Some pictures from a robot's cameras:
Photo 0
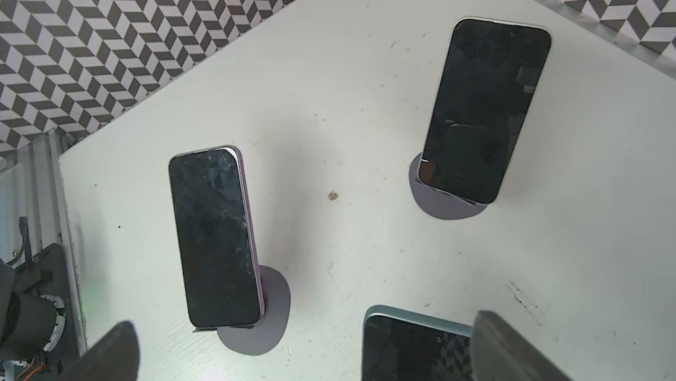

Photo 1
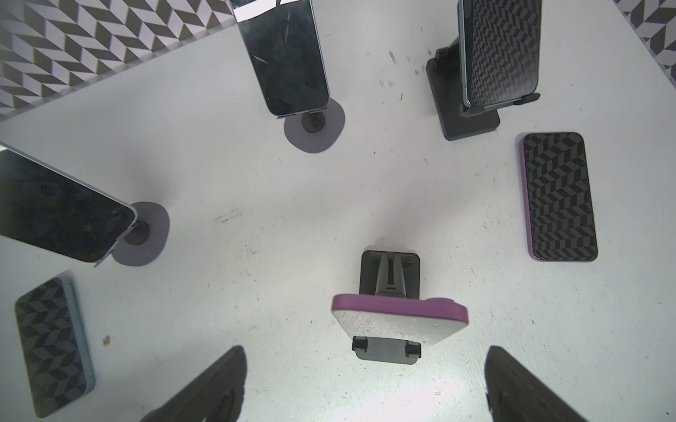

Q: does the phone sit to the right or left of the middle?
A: right
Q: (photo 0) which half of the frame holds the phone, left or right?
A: right
